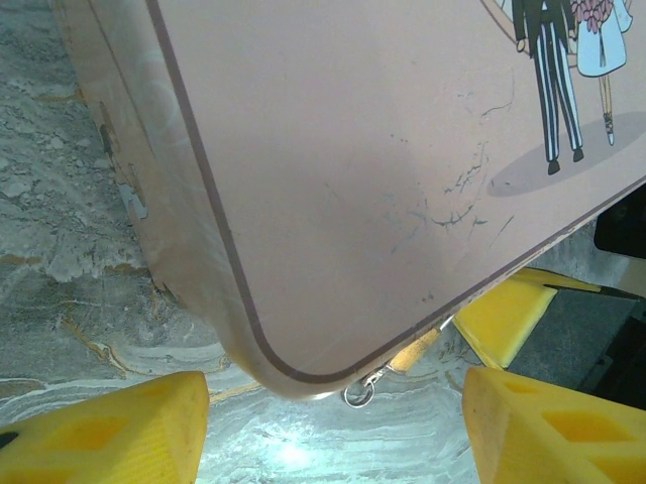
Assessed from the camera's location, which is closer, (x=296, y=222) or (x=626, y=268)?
(x=296, y=222)

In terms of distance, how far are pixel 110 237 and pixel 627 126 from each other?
0.570 ft

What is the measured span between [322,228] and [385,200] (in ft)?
0.048

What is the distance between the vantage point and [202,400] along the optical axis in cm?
9.1

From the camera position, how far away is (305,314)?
0.064 meters

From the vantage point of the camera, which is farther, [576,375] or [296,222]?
[576,375]

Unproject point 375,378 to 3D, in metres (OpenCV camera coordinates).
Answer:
(0.022, 0.063, 0.184)

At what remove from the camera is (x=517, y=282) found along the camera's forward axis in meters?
0.151

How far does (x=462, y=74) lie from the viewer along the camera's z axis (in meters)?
0.085

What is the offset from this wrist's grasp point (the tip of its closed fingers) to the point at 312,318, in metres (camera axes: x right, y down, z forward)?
(-0.004, -0.023, -0.028)

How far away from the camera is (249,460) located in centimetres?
15.0

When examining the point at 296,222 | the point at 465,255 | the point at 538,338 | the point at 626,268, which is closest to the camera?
the point at 296,222

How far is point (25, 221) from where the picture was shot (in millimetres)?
111

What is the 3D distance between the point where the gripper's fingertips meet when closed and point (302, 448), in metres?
0.088

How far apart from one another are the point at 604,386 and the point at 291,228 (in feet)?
0.523

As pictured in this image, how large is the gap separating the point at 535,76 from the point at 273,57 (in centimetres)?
7.5

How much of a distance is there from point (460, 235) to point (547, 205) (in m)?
0.037

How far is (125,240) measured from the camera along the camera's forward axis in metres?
0.125

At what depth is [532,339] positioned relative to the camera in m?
0.146

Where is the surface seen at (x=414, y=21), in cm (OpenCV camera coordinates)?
(1.7, -4.3, 7.6)

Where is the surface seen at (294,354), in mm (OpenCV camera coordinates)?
(-5, 18, 64)

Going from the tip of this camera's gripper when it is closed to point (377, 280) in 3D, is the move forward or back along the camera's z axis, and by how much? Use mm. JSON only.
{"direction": "back", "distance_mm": 20}

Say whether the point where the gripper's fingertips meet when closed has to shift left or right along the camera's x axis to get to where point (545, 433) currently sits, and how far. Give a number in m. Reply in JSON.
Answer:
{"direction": "right", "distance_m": 0.033}

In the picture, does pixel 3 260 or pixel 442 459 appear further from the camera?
pixel 442 459

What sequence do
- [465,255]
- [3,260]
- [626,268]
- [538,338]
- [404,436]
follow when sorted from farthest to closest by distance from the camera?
[626,268] → [404,436] → [538,338] → [3,260] → [465,255]

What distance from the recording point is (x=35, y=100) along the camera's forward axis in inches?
4.39
